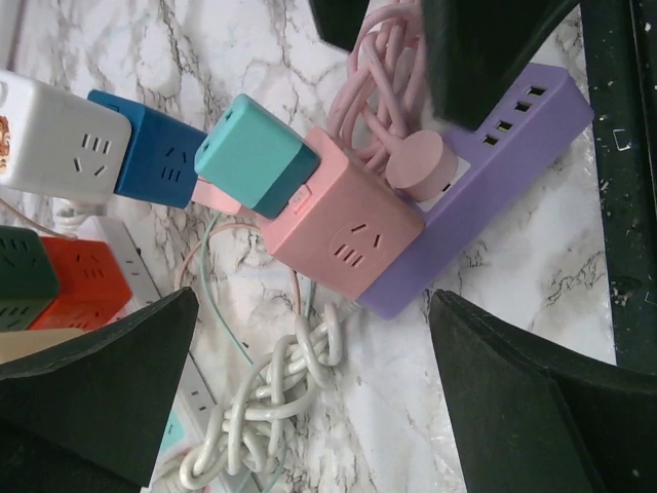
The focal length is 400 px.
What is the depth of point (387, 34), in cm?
24.6
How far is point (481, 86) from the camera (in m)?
0.10
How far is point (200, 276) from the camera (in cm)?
33.2
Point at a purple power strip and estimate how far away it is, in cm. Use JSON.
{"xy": [544, 112], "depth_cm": 18.7}
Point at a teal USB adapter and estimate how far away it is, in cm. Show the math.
Pixel: (252, 156)
Opposite edges: (214, 128), (296, 189)
Size in the image = sqrt((296 - 214)^2 + (189 - 128)^2) = 102 px
Real size ≈ 4.6 cm
Distance from the camera = focal length * real size / size in the image = 400 * 4.6 / 102 = 18.0 cm
